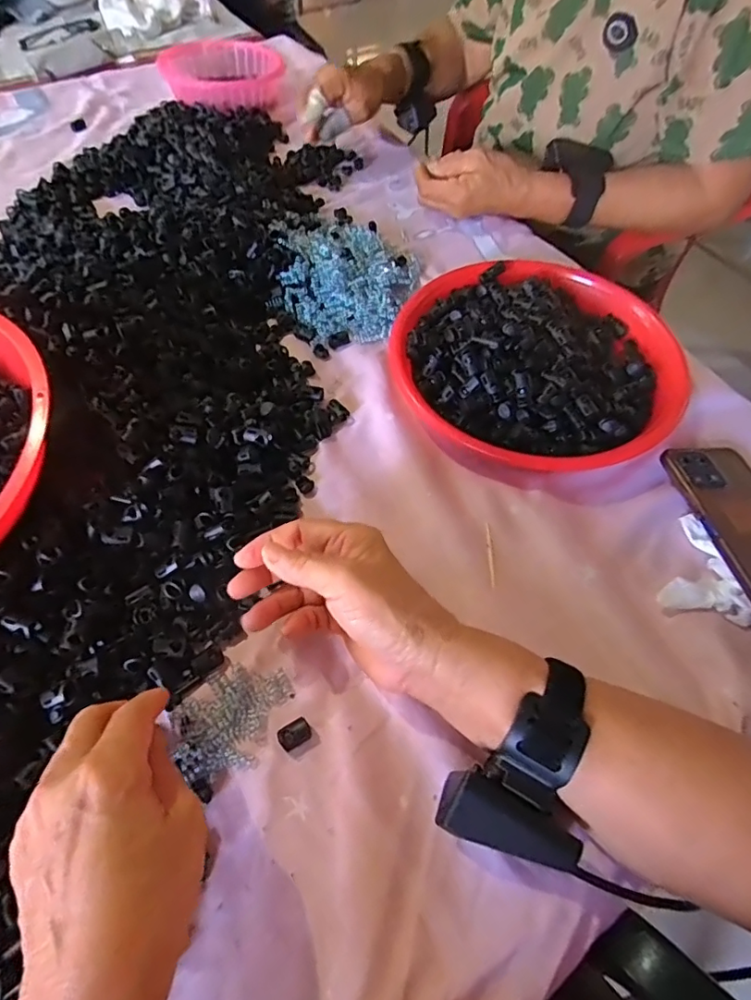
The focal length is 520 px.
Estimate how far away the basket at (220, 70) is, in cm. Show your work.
Endpoints: (158, 70), (285, 73)
Actual size ~ 18.5 cm
Apparent size = sqrt((285 - 158)**2 + (73 - 70)**2) = 127 px
Depth = focal length * actual size / apparent size = 520 * 18.5 / 127 = 75.7 cm
